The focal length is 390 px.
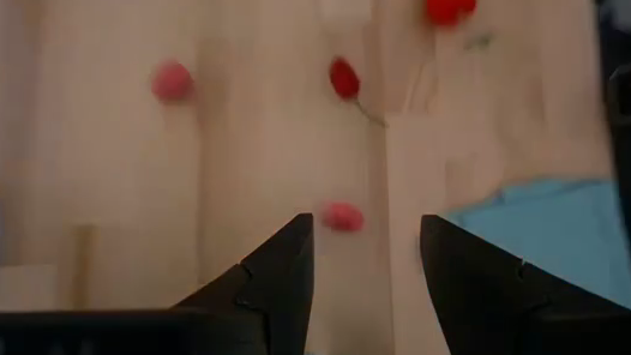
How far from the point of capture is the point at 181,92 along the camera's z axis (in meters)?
0.286

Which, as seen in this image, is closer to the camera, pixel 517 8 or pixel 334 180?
pixel 334 180

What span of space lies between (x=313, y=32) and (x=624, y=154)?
10.84 inches

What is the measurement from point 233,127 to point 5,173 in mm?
155

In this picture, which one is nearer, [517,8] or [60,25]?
[60,25]

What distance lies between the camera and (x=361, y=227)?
28.8cm

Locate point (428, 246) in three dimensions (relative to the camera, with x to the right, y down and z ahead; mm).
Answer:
(29, 18, 99)

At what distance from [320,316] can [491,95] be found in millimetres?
220

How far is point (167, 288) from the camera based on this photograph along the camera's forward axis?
0.891 feet

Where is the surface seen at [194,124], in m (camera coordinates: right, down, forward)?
(-0.088, -0.039, 0.286)

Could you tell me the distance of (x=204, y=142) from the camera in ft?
0.935

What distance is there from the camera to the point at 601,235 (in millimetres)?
292

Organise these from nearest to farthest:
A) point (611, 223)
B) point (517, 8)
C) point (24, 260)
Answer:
point (24, 260)
point (611, 223)
point (517, 8)

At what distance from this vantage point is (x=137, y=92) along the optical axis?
0.285 metres

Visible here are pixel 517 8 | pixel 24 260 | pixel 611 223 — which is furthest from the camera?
pixel 517 8

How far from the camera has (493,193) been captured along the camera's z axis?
0.988 feet

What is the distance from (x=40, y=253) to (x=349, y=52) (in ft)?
0.857

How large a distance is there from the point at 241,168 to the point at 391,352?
171 millimetres

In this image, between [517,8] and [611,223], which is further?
[517,8]

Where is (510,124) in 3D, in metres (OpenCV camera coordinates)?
(0.160, -0.044, 0.309)

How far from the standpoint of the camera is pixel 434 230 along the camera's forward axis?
0.309 ft

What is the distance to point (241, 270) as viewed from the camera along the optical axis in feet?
0.239

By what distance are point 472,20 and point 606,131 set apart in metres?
0.149
